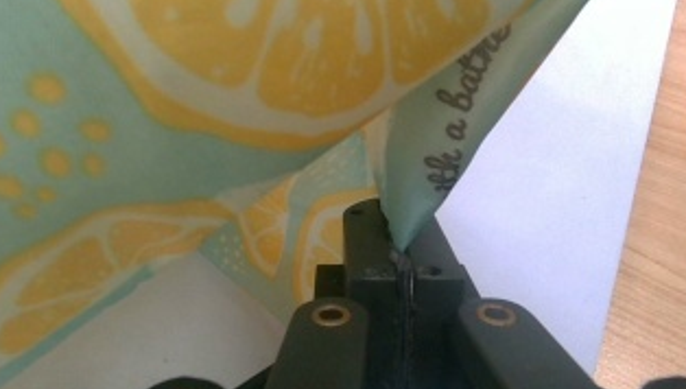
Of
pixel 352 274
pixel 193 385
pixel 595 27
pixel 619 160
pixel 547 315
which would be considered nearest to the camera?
pixel 193 385

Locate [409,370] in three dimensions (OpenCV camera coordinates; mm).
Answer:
(11, 30, 80)

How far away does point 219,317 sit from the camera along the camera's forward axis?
0.152 m

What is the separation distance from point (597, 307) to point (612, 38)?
4.76 inches

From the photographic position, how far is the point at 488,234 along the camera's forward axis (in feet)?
0.533

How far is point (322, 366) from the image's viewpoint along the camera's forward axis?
0.061 metres

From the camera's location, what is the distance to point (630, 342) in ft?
0.511

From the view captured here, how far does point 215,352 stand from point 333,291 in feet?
0.248

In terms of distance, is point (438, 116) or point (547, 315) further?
point (547, 315)

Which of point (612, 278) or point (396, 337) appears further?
point (612, 278)

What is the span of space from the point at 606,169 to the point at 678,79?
0.074 m

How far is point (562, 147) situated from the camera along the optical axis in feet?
0.587

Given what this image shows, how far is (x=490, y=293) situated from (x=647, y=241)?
0.069 metres

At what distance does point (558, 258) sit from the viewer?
0.522 ft

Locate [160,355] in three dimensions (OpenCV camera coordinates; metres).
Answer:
(-0.057, 0.050, 0.146)

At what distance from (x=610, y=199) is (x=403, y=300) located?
12.5cm

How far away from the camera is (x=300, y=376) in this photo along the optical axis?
0.059 meters

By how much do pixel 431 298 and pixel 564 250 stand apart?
103 mm

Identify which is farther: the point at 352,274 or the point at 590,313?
the point at 590,313

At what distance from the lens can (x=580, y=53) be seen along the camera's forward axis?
20.0 cm

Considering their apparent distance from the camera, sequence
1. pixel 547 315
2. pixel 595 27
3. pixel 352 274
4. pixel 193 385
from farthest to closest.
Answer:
pixel 595 27 → pixel 547 315 → pixel 352 274 → pixel 193 385

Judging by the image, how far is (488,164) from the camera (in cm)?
17.4

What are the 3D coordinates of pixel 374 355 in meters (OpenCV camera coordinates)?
(0.005, 0.027, 0.079)
